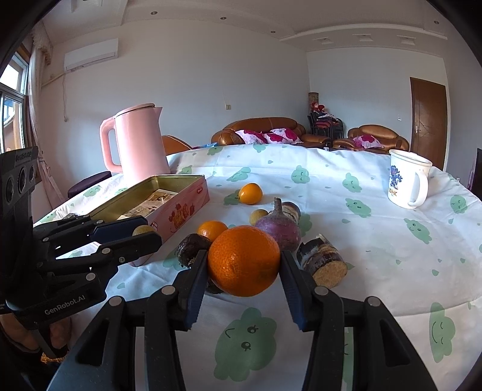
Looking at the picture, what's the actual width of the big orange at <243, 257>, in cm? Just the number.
4.3
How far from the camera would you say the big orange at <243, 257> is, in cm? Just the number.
9.9
